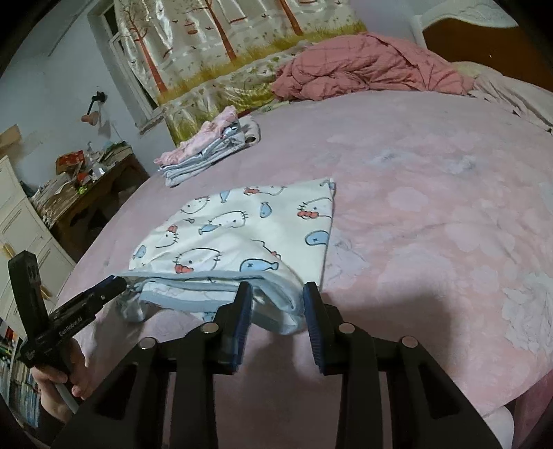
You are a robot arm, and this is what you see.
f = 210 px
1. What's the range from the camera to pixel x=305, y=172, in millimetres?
Approximately 328 millimetres
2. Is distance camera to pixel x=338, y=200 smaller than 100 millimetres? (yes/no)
No
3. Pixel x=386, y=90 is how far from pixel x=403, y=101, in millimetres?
Approximately 269 millimetres
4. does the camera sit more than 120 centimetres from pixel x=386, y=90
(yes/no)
No
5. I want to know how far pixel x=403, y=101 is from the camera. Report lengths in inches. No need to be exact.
Approximately 18 inches
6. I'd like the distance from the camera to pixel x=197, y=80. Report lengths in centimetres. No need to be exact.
Approximately 98 centimetres
